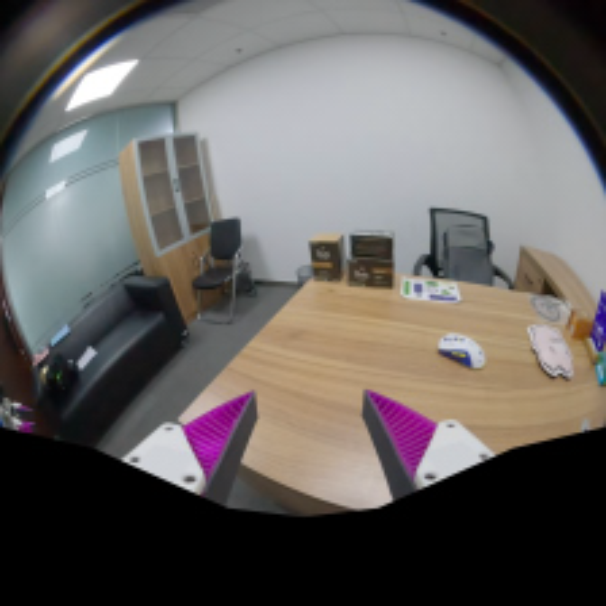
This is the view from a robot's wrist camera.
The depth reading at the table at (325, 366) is 47cm.
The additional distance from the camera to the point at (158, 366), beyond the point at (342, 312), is 85cm.
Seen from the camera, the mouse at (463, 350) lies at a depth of 40cm.
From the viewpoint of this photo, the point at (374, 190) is 169cm away.
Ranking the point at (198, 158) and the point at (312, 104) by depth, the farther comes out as the point at (198, 158).
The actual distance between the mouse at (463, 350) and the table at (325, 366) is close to 30cm.
